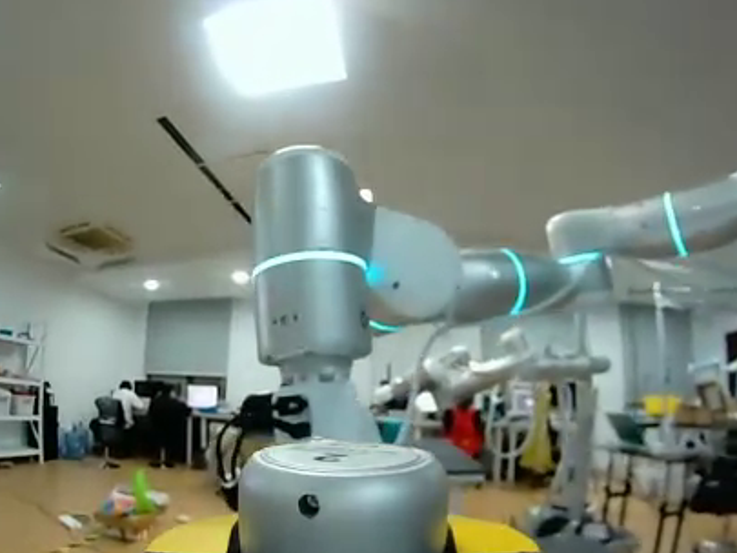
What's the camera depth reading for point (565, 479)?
1.66 m
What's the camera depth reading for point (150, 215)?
3.19 m
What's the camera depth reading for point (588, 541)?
0.45 m
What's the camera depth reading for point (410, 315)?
0.36 m
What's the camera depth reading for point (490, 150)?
2.51 m
